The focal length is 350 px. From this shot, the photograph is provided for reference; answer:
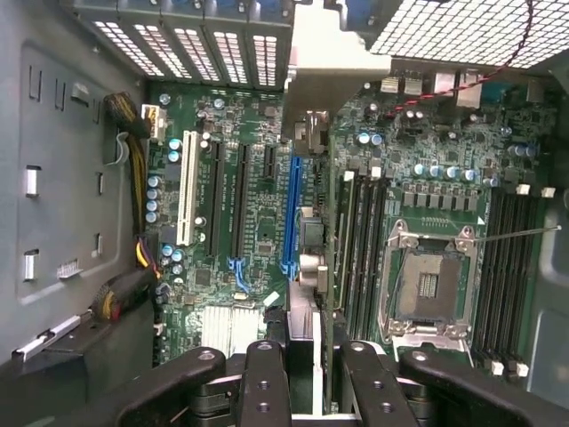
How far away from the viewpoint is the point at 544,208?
11.21 inches

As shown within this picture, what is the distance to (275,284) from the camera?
0.280m

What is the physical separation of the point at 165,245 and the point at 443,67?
241 millimetres

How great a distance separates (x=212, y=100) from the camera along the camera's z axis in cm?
27.0

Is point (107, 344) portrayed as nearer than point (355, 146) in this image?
Yes

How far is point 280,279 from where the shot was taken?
280 mm

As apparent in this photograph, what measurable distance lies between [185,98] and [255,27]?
118mm

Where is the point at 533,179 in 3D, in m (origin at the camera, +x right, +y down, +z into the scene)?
(0.200, -0.031, 0.277)

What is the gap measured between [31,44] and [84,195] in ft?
0.264

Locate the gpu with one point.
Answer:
[313, 222]

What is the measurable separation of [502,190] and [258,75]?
20.5 cm

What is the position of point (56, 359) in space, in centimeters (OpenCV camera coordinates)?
(-10.4, 6.5, 15.8)

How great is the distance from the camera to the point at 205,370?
0.321 feet

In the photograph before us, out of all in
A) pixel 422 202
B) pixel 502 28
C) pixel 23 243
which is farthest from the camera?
pixel 422 202

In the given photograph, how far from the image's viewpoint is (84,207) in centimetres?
20.1

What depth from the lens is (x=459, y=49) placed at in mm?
216

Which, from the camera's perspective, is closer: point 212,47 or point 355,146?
point 212,47

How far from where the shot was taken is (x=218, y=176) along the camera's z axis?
10.61 inches
